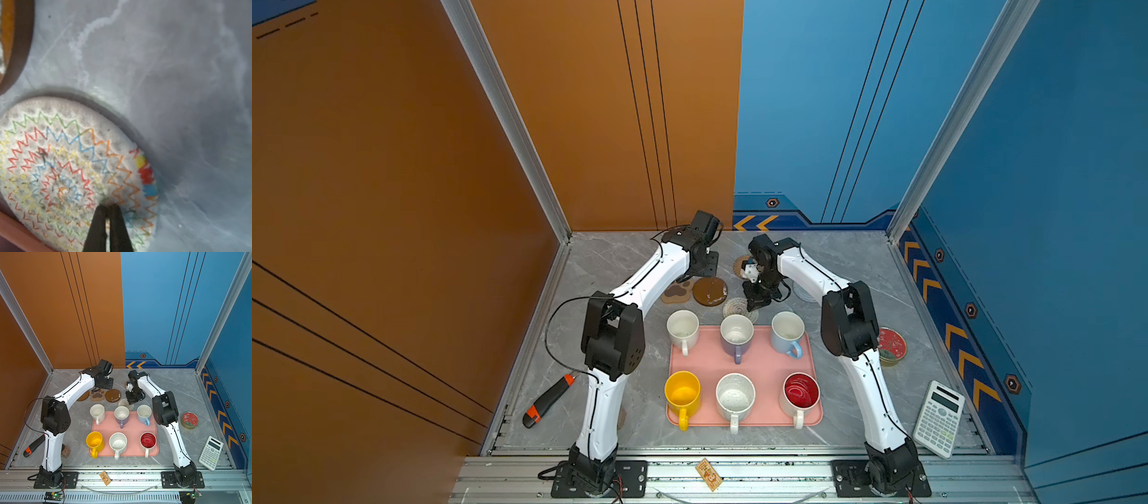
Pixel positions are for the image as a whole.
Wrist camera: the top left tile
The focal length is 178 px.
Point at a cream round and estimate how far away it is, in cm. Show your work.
Pixel: (55, 165)
Edge pixels: (3, 115), (148, 245)
Size in pixels = √((148 - 3)² + (245 - 115)²) = 195 px
Real size ≈ 10.2 cm
Depth = focal length · real size / size in pixels = 178 · 10.2 / 195 = 9.3 cm
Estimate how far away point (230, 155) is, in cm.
7.2
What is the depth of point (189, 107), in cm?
7.0
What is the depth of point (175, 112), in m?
0.072
